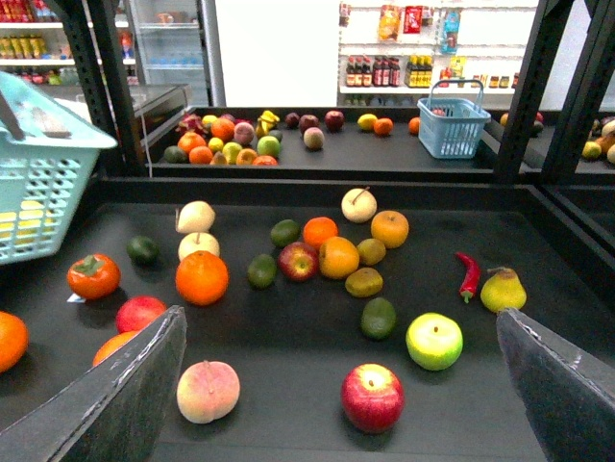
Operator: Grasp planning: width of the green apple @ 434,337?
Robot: 8.4 cm
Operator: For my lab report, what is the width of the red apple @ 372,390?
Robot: 8.0 cm
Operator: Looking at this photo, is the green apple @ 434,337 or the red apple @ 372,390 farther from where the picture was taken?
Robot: the green apple
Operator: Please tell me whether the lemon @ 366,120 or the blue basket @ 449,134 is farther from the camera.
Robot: the lemon
